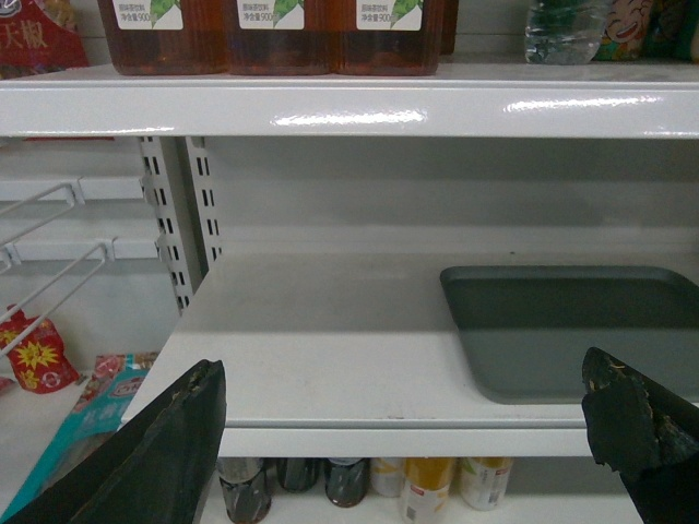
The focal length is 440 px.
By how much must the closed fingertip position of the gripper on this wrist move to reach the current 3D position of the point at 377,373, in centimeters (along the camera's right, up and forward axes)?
(0.9, -8.7, 36.2)

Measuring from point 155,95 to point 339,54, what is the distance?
12.3cm

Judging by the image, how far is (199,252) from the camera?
724 mm

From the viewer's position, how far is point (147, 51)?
28.5cm

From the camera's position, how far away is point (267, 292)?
0.604 m

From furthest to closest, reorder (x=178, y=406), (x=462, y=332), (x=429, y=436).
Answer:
(x=462, y=332)
(x=429, y=436)
(x=178, y=406)

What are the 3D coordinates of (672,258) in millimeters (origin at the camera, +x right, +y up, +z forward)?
(492, 19, 688)

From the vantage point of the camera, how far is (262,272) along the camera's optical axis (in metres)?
0.648

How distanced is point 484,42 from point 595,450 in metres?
0.565

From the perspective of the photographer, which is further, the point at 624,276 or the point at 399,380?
the point at 624,276

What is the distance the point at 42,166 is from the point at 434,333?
57.6 centimetres

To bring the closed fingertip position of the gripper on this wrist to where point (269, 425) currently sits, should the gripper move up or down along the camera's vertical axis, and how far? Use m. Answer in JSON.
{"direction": "down", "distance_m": 0.123}

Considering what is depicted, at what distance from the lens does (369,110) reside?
0.245 meters

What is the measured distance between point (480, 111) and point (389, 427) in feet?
0.951

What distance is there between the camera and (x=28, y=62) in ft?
1.615

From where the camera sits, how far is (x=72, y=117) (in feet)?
0.804

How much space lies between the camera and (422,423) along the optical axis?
1.337ft

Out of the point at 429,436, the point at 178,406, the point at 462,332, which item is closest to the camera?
the point at 178,406

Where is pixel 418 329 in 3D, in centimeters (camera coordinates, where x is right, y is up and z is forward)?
(7.0, -7.1, 52.9)

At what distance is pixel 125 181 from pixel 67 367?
1.233 feet

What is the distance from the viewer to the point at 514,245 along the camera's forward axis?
69.6 centimetres

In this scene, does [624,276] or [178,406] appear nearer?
[178,406]

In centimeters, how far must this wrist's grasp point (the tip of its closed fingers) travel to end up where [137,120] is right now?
22.5

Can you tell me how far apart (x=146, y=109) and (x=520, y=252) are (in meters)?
0.593

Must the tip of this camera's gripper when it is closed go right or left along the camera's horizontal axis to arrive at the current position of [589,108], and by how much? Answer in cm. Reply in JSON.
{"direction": "right", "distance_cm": 12.2}

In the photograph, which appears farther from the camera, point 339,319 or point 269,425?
point 339,319

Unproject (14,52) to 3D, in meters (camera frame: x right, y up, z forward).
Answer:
(-0.385, 0.243, 0.488)
